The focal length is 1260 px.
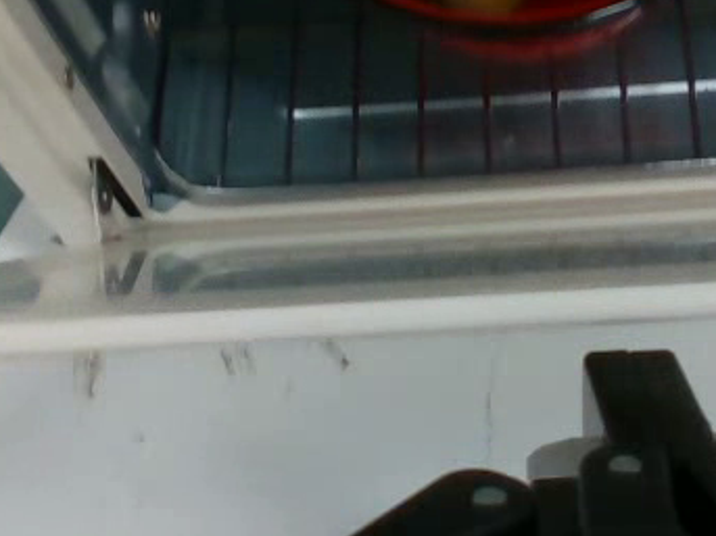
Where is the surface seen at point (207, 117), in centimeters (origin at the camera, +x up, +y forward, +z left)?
(4.9, 41.6, 4.9)

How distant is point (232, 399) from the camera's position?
0.438 m

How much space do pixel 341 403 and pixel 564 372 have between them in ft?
0.250

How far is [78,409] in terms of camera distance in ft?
1.478

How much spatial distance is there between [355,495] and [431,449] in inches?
1.12

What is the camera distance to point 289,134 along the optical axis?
0.410 m

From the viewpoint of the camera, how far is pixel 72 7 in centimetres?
37.3

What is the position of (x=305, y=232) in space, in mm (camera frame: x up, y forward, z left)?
(11, 403, 17)

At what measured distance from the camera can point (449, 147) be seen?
0.400m

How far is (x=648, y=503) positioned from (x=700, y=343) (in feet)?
0.967

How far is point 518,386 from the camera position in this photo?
0.418 meters

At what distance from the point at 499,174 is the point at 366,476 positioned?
108mm

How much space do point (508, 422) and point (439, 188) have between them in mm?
82

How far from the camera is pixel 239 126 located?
41.3 centimetres

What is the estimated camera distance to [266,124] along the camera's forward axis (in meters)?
0.412

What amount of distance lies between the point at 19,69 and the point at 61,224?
2.82 inches

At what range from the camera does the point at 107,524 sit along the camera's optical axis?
42.1 centimetres

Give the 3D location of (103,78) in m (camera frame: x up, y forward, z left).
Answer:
(0.058, 0.391, 0.077)
